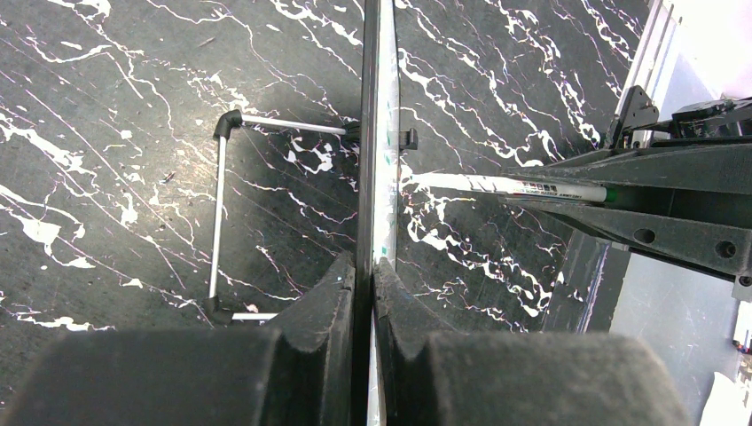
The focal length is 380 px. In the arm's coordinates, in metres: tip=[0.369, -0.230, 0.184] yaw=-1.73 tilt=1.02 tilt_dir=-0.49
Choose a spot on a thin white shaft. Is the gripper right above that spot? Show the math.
Thin white shaft: pixel (249, 119)
Going straight down, the gripper lands at: (263, 250)
Offset right in the picture: about -0.012 m
Offset up in the picture: about 0.102 m
Picture right, in the arm's axes = (cos(yaw), sin(yaw)) = (cos(-1.73), sin(-1.73)) = (-0.159, -0.987)
Picture up, in the arm's axes = (-sin(yaw), cos(yaw)) = (0.987, -0.159)
Move = offset right * picture right + offset up * picture up = -0.012 * (-0.159, -0.987) + 0.102 * (0.987, -0.159) = (0.103, -0.004) m
Target = tip + move = (0.369, -0.230) + (0.103, -0.004) = (0.472, -0.234) m
Distance to move = sqrt(0.103^2 + (-0.004)^2) = 0.103 m
Lined up (within 0.02 m)? 0.103 >= 0.02, so no
